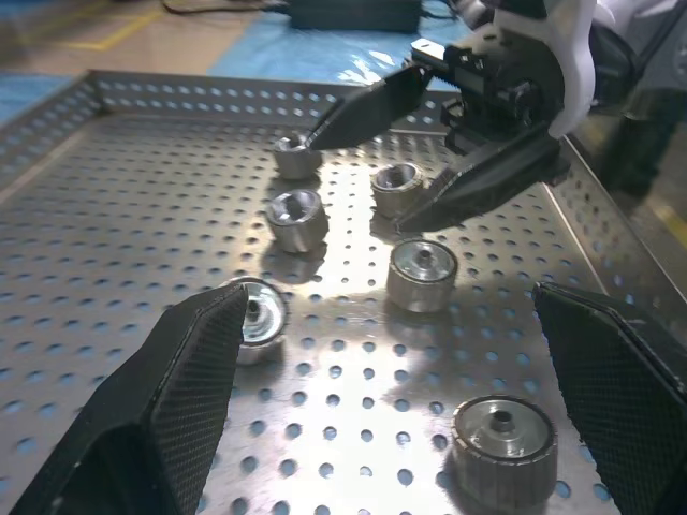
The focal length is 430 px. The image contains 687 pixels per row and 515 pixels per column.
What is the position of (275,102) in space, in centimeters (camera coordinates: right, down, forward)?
(-6.3, -14.1, 38.2)

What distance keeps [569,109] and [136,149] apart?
31.7 centimetres

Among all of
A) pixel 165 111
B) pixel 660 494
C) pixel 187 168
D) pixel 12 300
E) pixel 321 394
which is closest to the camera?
pixel 660 494

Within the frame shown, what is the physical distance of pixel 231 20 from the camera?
2.137ft

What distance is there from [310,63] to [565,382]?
49.7 centimetres

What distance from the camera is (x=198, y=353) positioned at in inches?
2.81

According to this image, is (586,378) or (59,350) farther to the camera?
(59,350)

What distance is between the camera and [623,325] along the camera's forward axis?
0.241 feet

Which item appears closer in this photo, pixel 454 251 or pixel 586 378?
pixel 586 378

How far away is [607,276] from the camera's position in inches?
9.18

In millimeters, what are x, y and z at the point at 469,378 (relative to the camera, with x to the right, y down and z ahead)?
(55, 53, 186)

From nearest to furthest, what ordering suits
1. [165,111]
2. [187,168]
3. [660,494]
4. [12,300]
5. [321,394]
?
[660,494]
[321,394]
[12,300]
[187,168]
[165,111]

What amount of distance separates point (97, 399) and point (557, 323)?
0.287 ft

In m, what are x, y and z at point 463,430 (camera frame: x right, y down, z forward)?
(0.044, 0.064, 0.155)

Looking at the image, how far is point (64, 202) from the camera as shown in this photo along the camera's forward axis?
11.35 inches

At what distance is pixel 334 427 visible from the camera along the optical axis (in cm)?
17.0

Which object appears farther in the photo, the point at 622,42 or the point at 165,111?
the point at 165,111

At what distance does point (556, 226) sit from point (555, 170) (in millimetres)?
90

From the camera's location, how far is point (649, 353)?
0.066m

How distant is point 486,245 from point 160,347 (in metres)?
0.219

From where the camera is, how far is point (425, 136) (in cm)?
37.4

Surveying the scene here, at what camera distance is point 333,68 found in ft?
1.624

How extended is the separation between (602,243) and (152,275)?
10.18 inches
